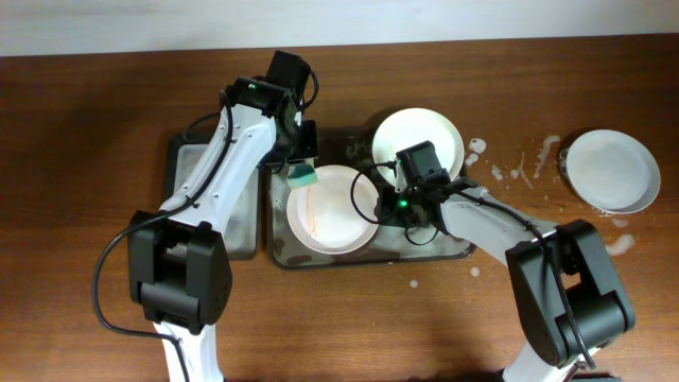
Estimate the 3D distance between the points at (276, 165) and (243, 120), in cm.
21.9
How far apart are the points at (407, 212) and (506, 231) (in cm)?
28.0
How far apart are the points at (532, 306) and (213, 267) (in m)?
0.320
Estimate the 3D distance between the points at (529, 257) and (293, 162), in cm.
43.0
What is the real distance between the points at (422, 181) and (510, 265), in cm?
26.4
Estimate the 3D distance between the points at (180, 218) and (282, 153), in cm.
28.6
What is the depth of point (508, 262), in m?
0.495
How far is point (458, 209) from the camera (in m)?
0.633
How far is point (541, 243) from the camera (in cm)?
50.3
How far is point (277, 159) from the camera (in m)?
0.781
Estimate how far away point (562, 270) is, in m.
0.521
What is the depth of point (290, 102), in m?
0.626
